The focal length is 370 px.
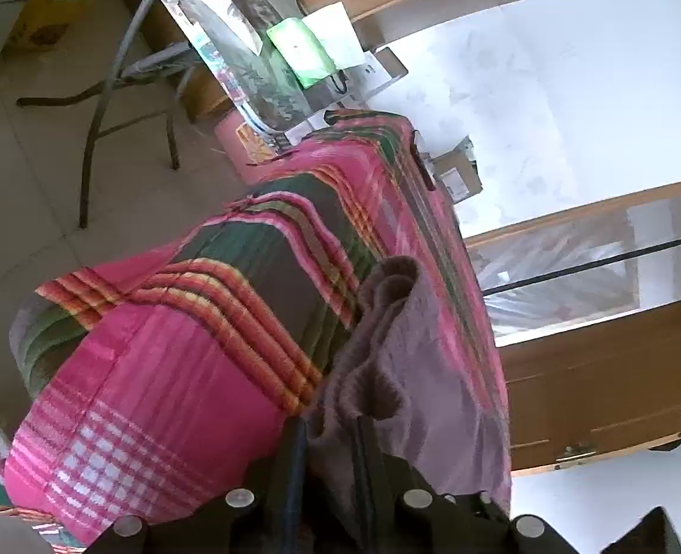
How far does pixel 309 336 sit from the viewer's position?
0.165 meters

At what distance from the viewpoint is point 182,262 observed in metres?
0.133

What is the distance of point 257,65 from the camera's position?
46.8 cm

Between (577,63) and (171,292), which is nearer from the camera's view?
(171,292)

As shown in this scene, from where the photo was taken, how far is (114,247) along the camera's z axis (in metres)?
0.772

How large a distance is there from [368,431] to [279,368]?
49mm

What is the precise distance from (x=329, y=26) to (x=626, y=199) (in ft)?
5.068

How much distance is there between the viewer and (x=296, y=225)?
0.591ft

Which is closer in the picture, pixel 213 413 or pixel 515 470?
pixel 213 413

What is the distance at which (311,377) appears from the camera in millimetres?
157

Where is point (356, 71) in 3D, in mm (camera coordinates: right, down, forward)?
(66, -825, 1313)

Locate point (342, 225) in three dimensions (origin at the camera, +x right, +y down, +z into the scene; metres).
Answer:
(0.002, -0.032, 0.228)

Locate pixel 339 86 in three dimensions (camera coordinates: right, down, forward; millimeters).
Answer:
(0, -443, 772)

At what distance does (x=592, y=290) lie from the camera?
1829 millimetres

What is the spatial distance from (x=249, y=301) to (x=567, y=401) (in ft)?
5.867

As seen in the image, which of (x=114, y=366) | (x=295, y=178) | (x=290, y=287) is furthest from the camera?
(x=295, y=178)

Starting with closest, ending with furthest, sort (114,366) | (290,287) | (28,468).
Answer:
(28,468) < (114,366) < (290,287)

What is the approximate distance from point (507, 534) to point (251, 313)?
0.362 feet

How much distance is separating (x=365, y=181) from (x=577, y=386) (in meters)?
1.753

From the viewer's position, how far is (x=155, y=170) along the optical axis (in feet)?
3.120

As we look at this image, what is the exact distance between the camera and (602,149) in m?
1.262

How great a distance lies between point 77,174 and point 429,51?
136.2 cm

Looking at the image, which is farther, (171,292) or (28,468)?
(171,292)
